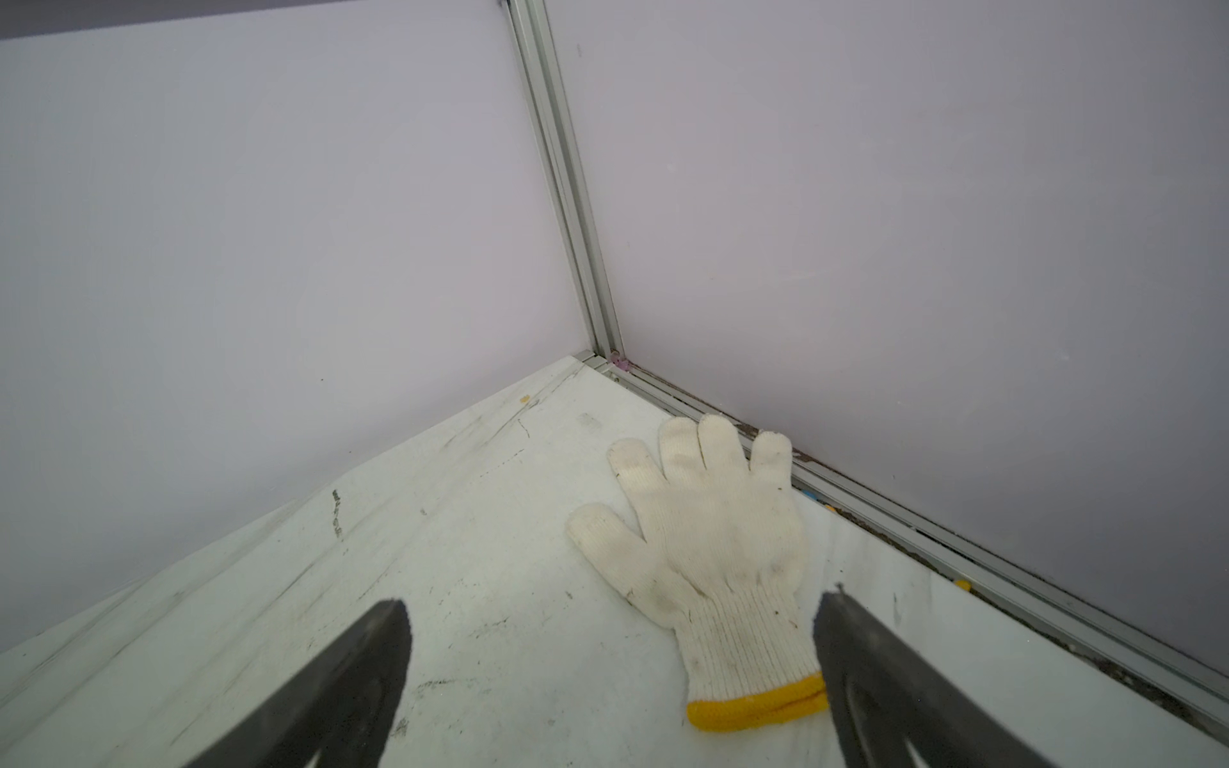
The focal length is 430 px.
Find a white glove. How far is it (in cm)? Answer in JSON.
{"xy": [710, 574], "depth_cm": 24.2}
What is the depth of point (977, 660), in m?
0.19
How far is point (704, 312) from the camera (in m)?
0.41
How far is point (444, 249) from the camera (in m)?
0.46
